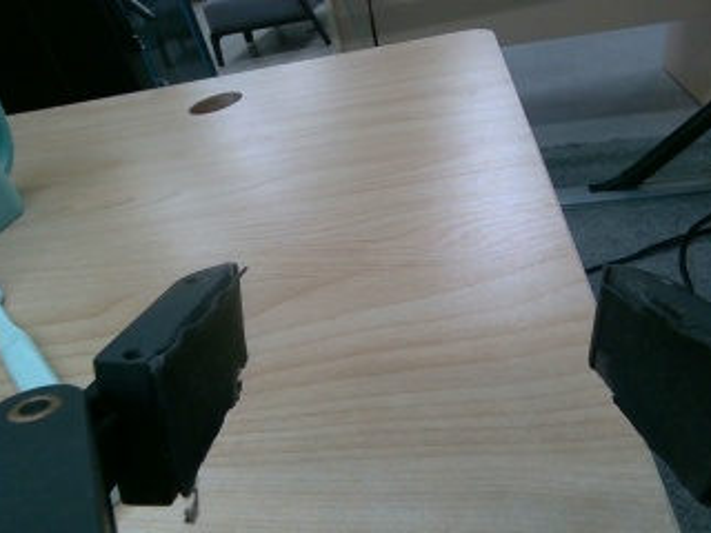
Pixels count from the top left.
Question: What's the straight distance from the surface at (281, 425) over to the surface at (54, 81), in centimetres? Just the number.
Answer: 153.2

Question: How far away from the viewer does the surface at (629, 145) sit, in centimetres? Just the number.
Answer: 145.2

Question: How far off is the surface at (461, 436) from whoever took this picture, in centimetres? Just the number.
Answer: 13.7

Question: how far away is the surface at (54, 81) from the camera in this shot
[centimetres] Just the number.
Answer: 134.4

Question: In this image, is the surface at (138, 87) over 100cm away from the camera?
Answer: Yes

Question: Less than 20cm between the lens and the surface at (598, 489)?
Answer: Yes

